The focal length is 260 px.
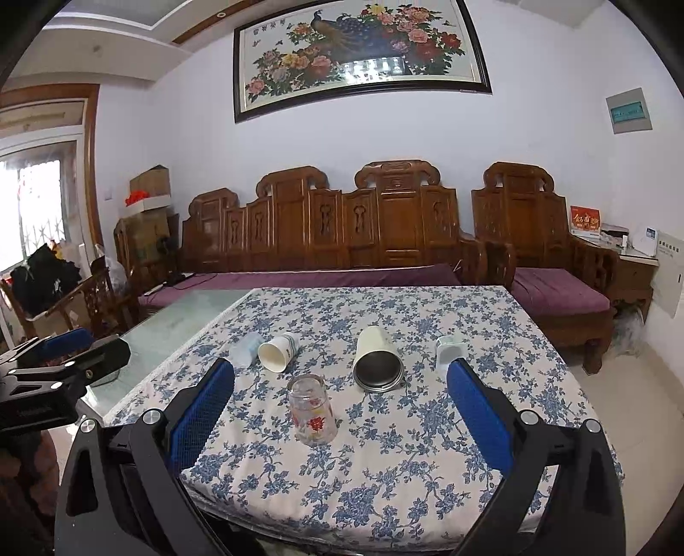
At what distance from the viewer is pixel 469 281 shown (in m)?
1.076

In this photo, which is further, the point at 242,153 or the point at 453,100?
the point at 242,153

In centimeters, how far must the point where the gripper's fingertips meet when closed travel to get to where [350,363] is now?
43.7

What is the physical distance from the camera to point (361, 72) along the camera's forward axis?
128.0cm

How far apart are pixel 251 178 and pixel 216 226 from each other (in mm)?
463

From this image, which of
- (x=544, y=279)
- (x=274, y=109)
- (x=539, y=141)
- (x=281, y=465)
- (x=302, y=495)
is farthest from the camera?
(x=274, y=109)

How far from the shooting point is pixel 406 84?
49.07 inches

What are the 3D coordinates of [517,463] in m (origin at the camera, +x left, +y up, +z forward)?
(-0.049, -0.049, 0.048)

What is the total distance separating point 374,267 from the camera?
1.562 meters

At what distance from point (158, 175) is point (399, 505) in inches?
101.91

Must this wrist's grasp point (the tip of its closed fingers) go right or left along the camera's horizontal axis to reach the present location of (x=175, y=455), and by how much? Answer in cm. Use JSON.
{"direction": "left", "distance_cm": 5.3}

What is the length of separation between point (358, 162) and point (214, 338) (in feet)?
4.374

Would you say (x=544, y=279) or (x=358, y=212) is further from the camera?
(x=358, y=212)

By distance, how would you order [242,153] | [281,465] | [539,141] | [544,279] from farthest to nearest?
[242,153]
[539,141]
[544,279]
[281,465]

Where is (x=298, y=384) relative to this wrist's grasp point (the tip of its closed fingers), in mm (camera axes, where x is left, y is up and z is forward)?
(60, -98, 220)

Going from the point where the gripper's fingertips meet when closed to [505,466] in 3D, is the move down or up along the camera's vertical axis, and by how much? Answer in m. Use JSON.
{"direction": "down", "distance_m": 0.017}

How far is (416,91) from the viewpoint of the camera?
1.257m

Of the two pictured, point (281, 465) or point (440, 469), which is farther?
point (281, 465)

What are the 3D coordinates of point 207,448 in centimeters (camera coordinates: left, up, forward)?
(22.1, -26.4, 33.7)

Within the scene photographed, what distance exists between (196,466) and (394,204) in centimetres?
153.4

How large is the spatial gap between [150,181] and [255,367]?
83.72 inches

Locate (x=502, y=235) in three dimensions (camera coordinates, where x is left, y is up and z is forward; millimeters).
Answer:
(-969, 316, 1345)

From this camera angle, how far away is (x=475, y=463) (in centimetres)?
27.4

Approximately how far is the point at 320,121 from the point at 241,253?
42.21 inches

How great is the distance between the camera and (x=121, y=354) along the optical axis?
0.121 meters

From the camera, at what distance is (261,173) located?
1.687 metres

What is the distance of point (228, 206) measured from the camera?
1.791 meters
